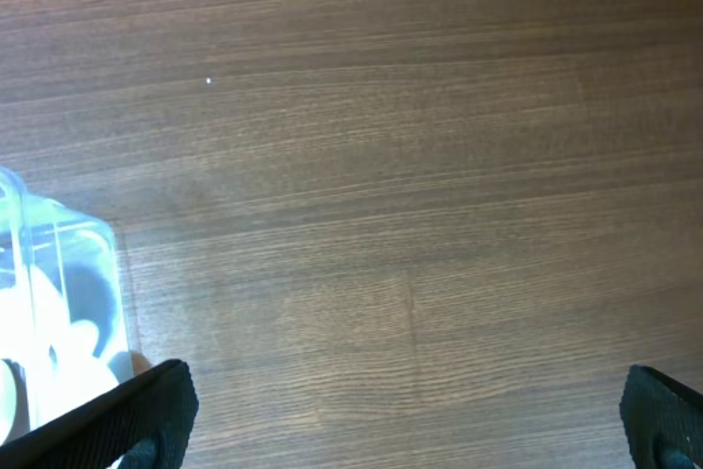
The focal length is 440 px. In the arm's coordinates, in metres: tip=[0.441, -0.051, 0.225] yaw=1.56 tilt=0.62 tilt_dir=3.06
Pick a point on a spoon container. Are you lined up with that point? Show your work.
Spoon container: at (37, 306)
Spot straight below the gripper: (390, 328)
Gap right in the picture ~ -0.260 m
Gap up in the picture ~ 0.012 m
Picture right, in the arm's axes = (cos(yaw), sin(yaw)) = (cos(1.56), sin(1.56)) = (0.011, 1.000)
Picture up, in the arm's axes = (-sin(yaw), cos(yaw)) = (-1.000, 0.011)
Move = gap right * picture right + gap up * picture up = -0.260 * (0.011, 1.000) + 0.012 * (-1.000, 0.011) = (-0.015, -0.260) m
New position = tip + move = (0.441, -0.051) + (-0.015, -0.260) = (0.426, -0.311) m
Distance to move = sqrt((-0.015)**2 + (-0.260)**2) = 0.260 m
Lined up (within 0.02 m)? 0.260 >= 0.02, so no
